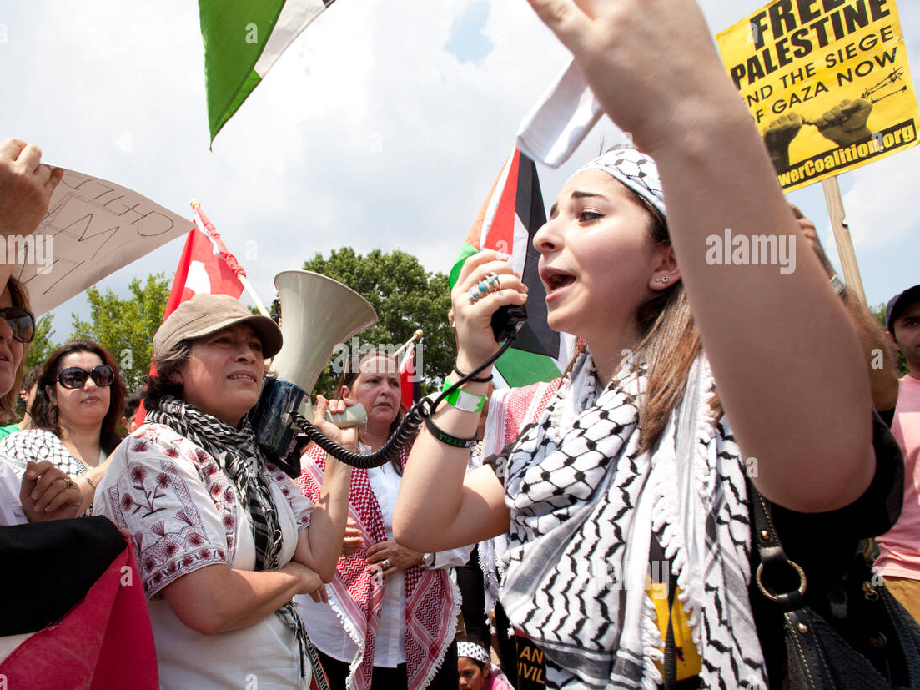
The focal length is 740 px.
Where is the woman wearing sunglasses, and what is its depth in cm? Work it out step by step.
Location: (74, 415)
Opposite edges: (85, 512), (89, 341)
Size in the image = √((89 - 85)² + (512 - 341)²) = 171 px
Real size ≈ 50.2 cm
Distance = focal length · real size / size in the image = 740 · 50.2 / 171 = 217.2 cm
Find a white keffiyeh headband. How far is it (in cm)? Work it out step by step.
Location: (631, 173)
Opposite edges: (600, 155), (663, 192)
Size in the image = √((663 - 600)² + (192 - 155)²) = 73 px
Real size ≈ 8.9 cm
Distance = focal length · real size / size in the image = 740 · 8.9 / 73 = 90.2 cm
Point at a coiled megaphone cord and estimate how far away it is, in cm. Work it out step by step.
Location: (402, 429)
Opposite edges: (330, 455), (512, 344)
Size in the image = √((512 - 330)² + (455 - 344)²) = 213 px
Real size ≈ 36.9 cm
Distance = focal length · real size / size in the image = 740 · 36.9 / 213 = 128.2 cm
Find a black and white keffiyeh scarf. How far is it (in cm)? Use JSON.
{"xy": [609, 549], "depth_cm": 82.6}
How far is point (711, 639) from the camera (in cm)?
73.7
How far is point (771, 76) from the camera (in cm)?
231.4
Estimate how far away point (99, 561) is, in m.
0.950
